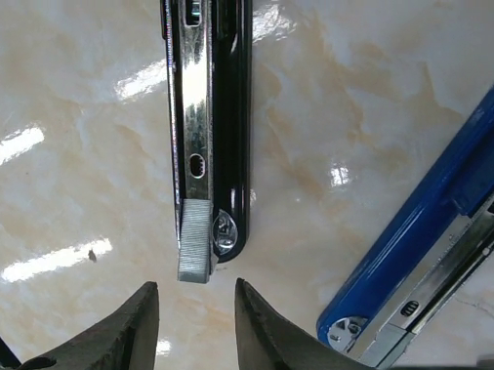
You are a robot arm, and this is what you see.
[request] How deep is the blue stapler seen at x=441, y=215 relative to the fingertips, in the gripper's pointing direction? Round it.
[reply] 1 inch.
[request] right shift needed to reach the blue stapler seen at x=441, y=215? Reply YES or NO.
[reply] YES
